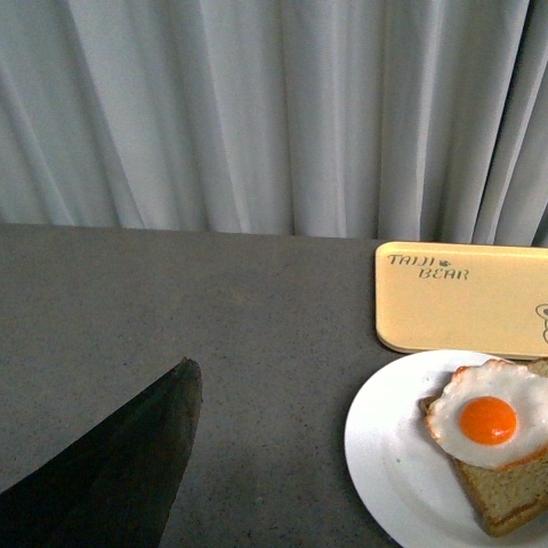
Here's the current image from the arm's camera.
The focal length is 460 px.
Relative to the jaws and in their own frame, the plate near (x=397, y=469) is 37 millimeters right, 234 millimeters down and 154 millimeters forward.
